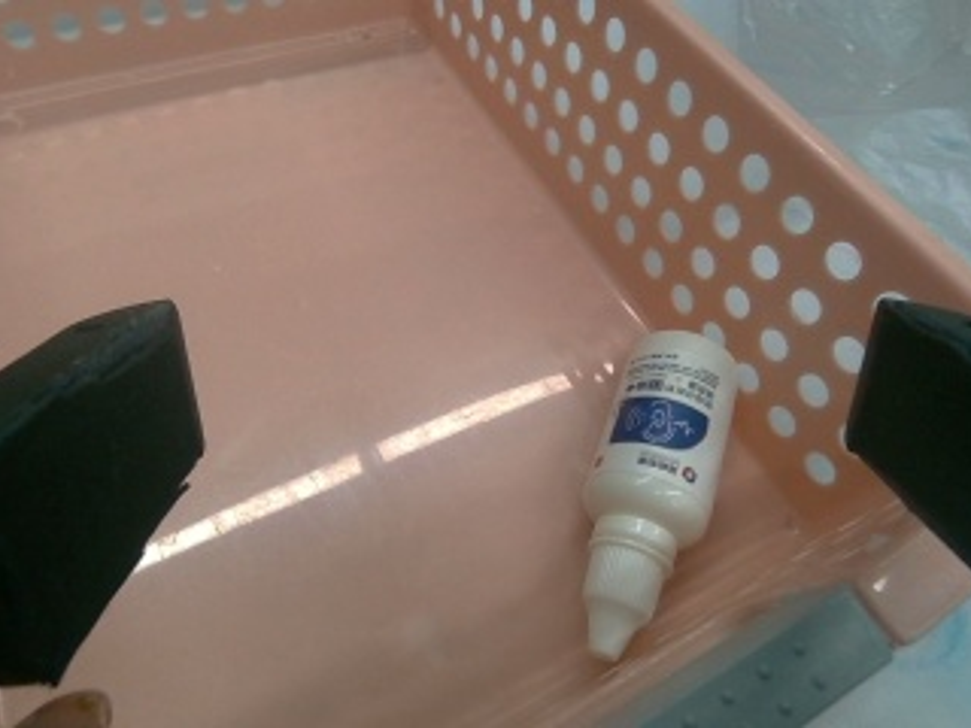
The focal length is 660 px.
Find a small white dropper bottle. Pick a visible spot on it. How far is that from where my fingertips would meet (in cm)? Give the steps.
Where the fingertips would meet: at (521, 336), depth ≈ 10.8 cm
Small white dropper bottle: at (653, 456), depth ≈ 15.3 cm
Ahead = object depth − fingertip depth = 15.3 − 10.8 = 4.5 cm
Right of the fingertips ≈ 3.3 cm
Down from the fingertips ≈ 2.6 cm
Distance = √(ahead² + right² + down²) = √(4.5² + 3.3² + 2.6²) = 6.2 cm
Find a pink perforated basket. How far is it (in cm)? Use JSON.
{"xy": [699, 183], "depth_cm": 17.1}
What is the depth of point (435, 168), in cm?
24.1
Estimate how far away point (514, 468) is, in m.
0.18
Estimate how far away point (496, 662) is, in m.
0.15
